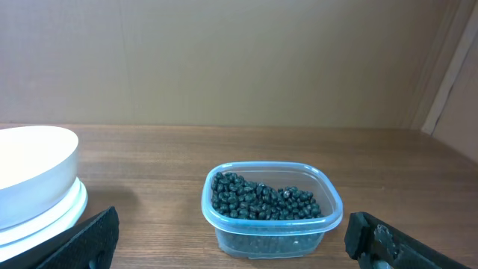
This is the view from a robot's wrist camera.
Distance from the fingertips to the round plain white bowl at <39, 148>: 393 millimetres.
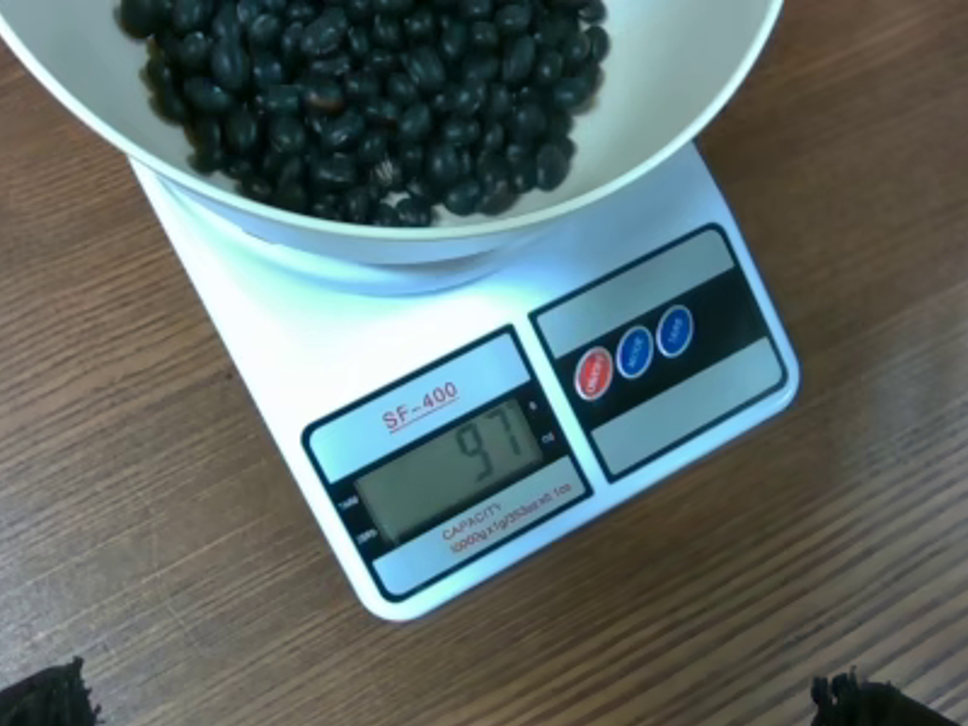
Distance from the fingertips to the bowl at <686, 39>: 161 millimetres.
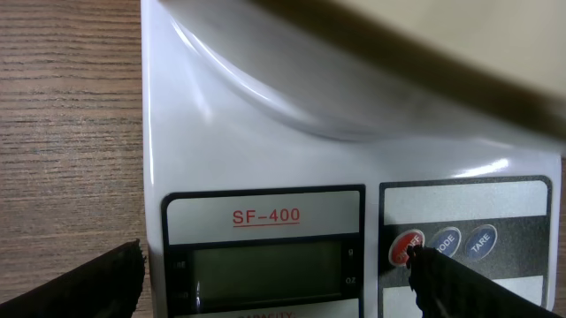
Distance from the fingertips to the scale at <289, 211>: 17 millimetres.
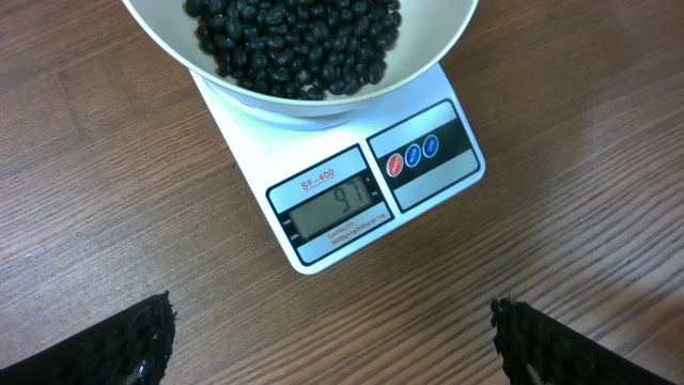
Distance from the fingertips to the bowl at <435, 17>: 161 millimetres.
